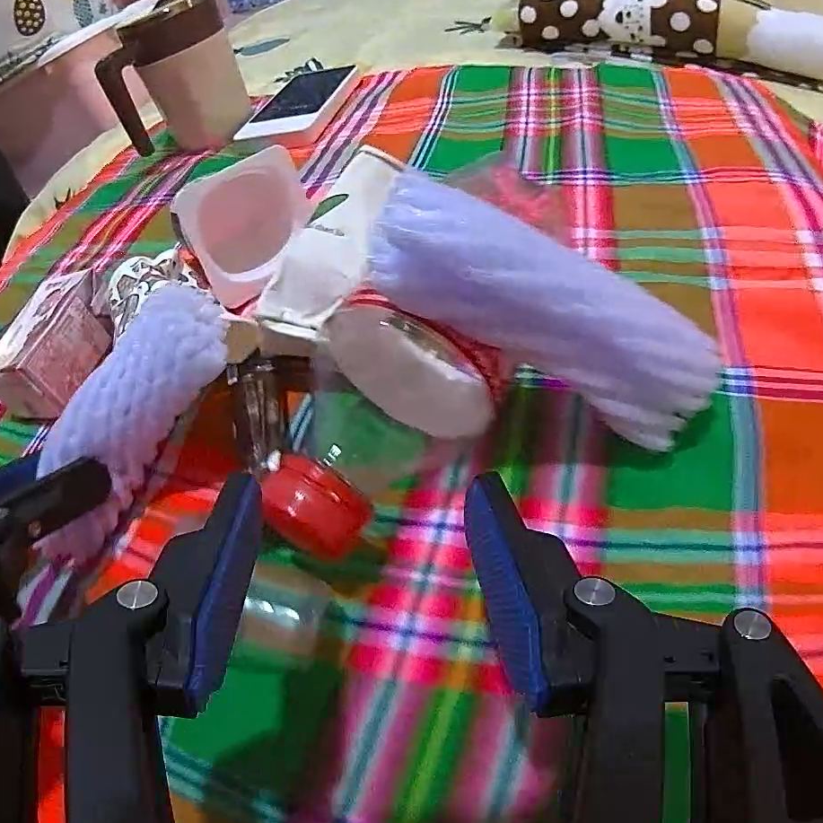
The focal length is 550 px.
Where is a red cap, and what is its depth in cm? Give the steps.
Pixel: (313, 507)
Edge pixels: (266, 476), (356, 537)
Span in the image = sqrt((356 - 266)^2 + (537 - 476)^2) = 109 px
Real span: about 2.9 cm
Distance from the camera = focal length * real span / span in the image = 550 * 2.9 / 109 = 14.6 cm
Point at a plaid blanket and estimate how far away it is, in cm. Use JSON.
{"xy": [372, 778], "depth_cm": 11.2}
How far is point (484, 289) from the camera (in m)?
0.132
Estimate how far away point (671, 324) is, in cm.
13.9
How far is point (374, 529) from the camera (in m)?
0.171
